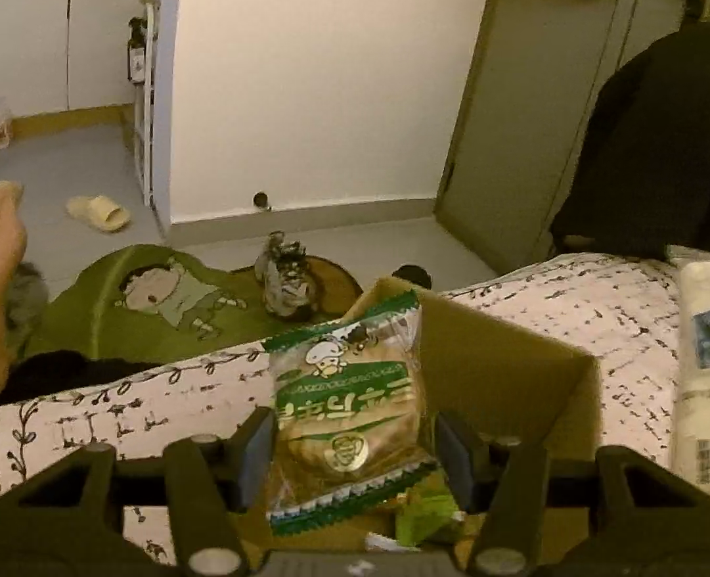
i need the depth for the point at (155, 476)
Answer in cm.
8.8 cm
Would you say the black coat at (693, 140) is behind the point at (590, 16), depth-wise, from the camera's view?
no
Is the bed at (594, 311) nearer to the camera than the green rug at (134, 305), or the other way round?
the bed
